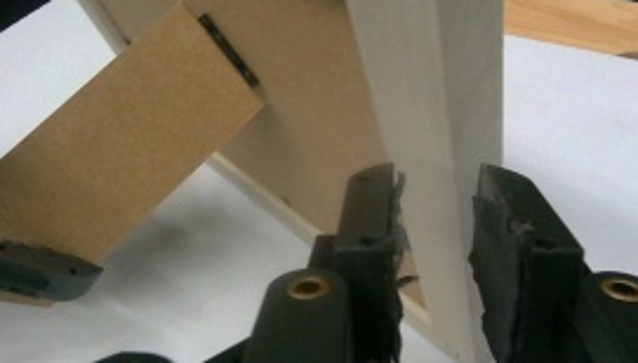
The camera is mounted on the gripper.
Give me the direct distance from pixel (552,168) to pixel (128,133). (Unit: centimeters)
21.2 cm.

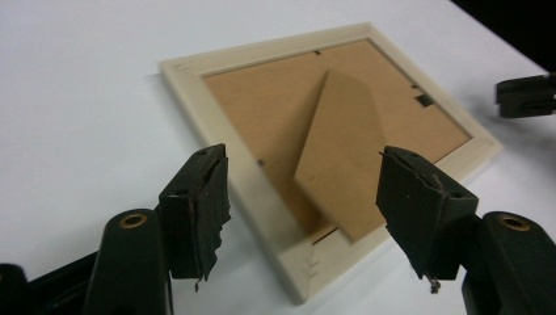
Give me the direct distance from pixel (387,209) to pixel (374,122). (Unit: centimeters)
12.4 cm.

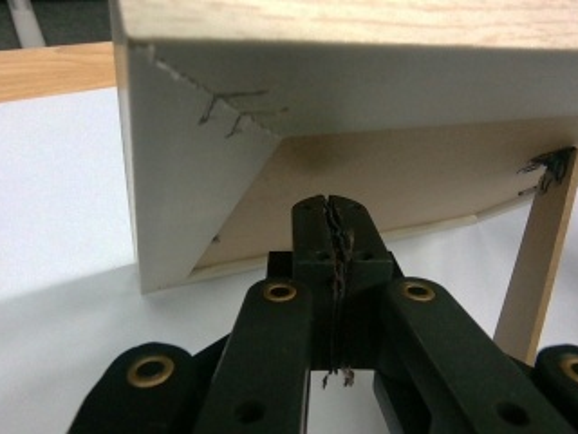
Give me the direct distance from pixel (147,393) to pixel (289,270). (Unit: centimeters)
4.6 cm.

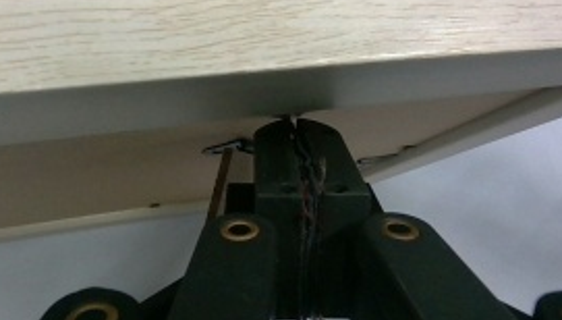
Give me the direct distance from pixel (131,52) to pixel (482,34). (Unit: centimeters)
7.4 cm.

